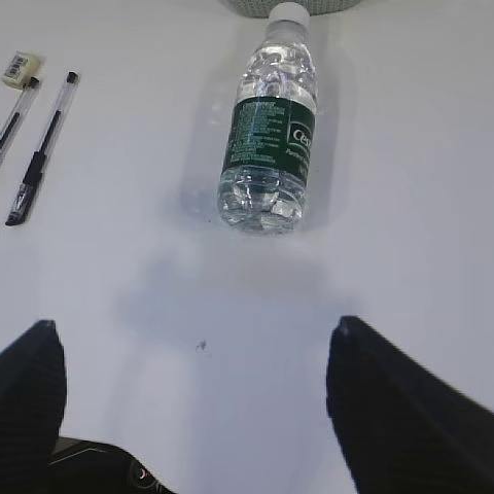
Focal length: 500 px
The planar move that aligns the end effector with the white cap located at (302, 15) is 89 mm right and 60 mm up.
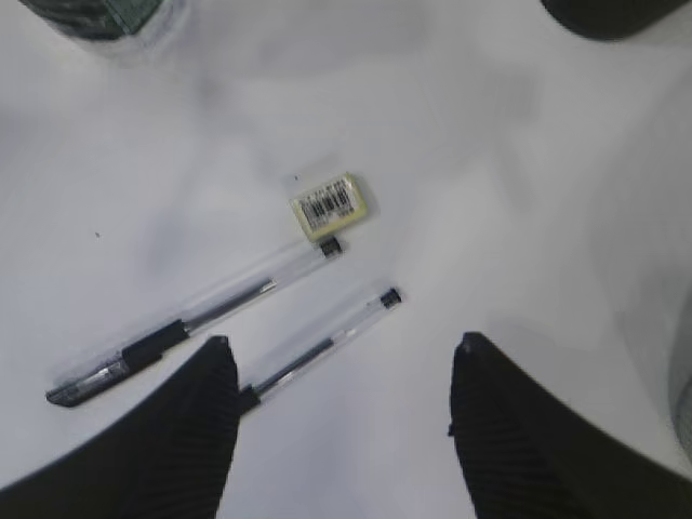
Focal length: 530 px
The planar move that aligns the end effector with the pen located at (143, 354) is 91 mm left and 78 mm down.
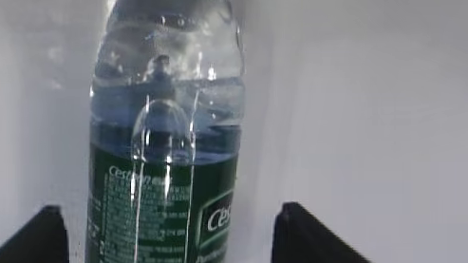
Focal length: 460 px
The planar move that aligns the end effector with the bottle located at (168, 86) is 1 mm right and 18 mm up.
